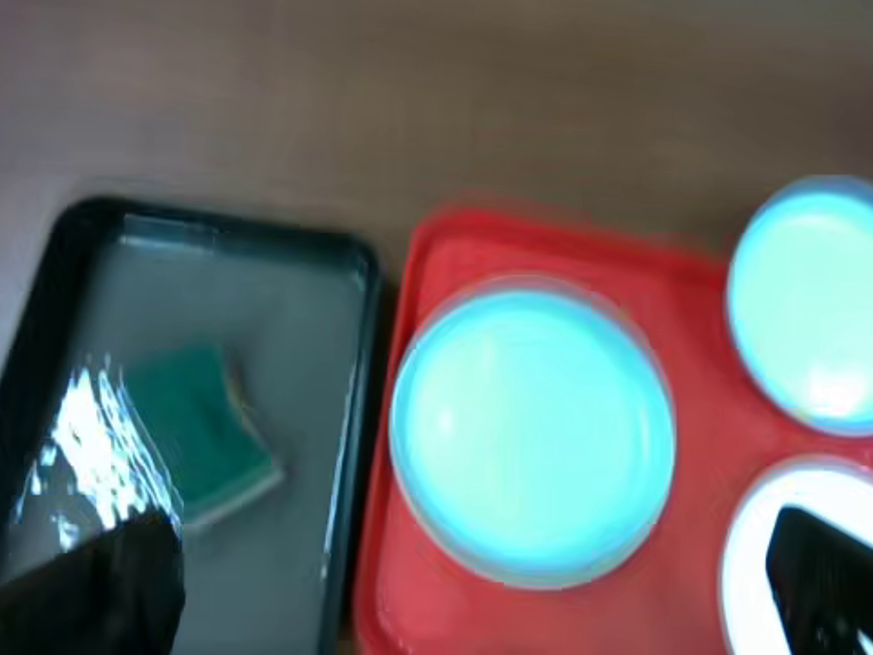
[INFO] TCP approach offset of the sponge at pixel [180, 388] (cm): 21.3
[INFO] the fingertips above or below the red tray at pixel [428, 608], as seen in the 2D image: above
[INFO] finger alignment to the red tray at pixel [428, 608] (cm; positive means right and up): -2.7, -22.3
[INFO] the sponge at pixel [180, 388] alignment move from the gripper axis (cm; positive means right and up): -16.7, -10.5
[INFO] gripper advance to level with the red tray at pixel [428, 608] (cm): 16.4
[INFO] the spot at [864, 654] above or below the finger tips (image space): below
